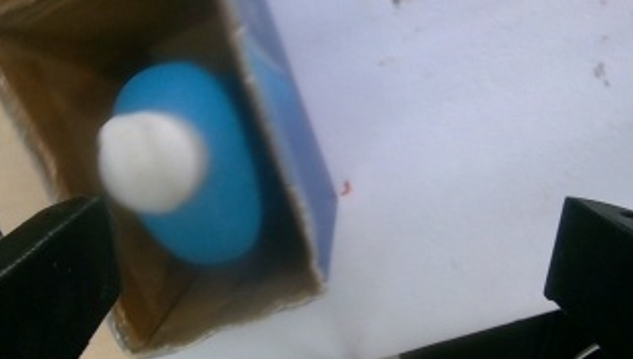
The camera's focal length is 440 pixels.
Camera-to-box at [285, 154] range? Answer in a sentence.

The image puts the box at [285, 154] at a depth of 16.7 centimeters.

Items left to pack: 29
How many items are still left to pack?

29 items

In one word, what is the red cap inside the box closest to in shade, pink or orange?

White

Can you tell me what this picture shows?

A blue bottle with a white cap stands inside an open cardboard box on a pale, slightly marked surface, with two black gripper fingers at the sides.

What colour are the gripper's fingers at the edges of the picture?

Black

